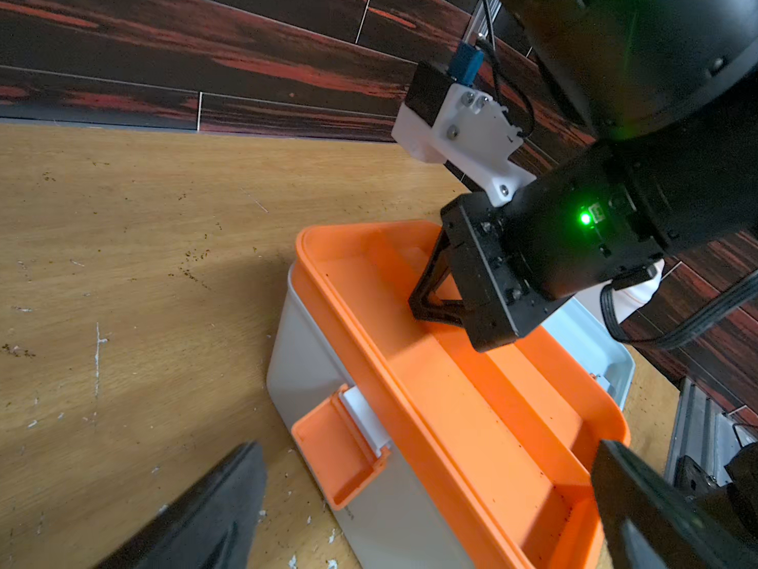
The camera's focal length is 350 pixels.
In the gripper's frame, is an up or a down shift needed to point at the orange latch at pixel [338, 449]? Down.
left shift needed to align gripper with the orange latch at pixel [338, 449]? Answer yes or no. yes
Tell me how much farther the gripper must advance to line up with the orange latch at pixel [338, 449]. Approximately 0.056 m.
